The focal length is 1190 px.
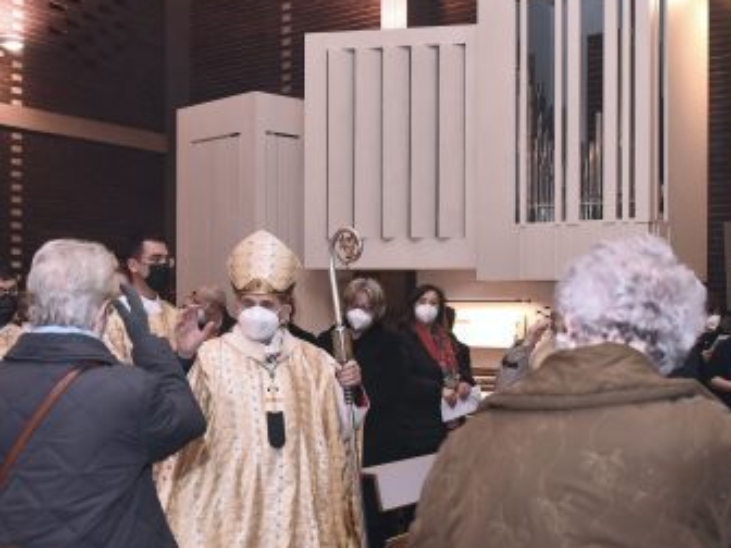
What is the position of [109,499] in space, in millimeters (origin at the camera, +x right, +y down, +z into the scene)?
(-495, 436, 2278)

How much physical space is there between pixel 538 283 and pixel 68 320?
6842 mm

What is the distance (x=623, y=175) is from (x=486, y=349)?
1.94m

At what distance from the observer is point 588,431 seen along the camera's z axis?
174cm

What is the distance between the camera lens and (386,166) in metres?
8.82

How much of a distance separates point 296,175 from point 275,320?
607 cm

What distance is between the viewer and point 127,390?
228 centimetres

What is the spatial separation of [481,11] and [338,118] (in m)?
1.31

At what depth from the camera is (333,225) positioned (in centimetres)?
895

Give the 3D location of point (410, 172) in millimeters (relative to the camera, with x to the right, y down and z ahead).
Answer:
(325, -741, 8814)

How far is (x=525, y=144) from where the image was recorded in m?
8.30

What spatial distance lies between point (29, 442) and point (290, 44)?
8.85 metres

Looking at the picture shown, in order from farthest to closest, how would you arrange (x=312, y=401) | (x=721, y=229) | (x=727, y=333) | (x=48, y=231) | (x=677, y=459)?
(x=48, y=231) > (x=721, y=229) > (x=727, y=333) > (x=312, y=401) > (x=677, y=459)

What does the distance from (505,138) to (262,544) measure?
5519 millimetres

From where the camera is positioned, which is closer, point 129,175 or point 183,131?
point 183,131

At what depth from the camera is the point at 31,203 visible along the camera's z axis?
1067cm

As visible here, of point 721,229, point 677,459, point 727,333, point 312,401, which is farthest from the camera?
point 721,229

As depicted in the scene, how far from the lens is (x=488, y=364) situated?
9155mm

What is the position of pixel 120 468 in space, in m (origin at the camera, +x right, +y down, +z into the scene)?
(-0.48, 0.38, 2.29)

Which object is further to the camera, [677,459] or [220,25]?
[220,25]

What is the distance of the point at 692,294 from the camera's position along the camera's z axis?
74.0 inches

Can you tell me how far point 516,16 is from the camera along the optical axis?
8.48 meters

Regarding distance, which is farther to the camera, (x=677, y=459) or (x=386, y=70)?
(x=386, y=70)
